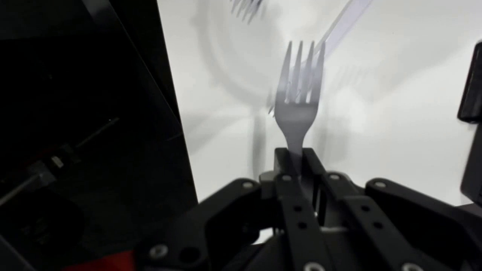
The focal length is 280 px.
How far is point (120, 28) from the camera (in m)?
0.830
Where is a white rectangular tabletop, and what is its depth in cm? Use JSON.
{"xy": [395, 150], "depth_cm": 27.7}
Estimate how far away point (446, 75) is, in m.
0.252
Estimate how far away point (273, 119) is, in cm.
26.6
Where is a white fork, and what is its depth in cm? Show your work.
Pixel: (296, 115)
Edges: (274, 101), (317, 108)
Span in pixels = √((317 - 274)² + (108 - 101)²) = 44 px
Physical span ≈ 2.5 cm
Distance from the camera = focal length × physical span / span in pixels = 280 × 2.5 / 44 = 15.9 cm
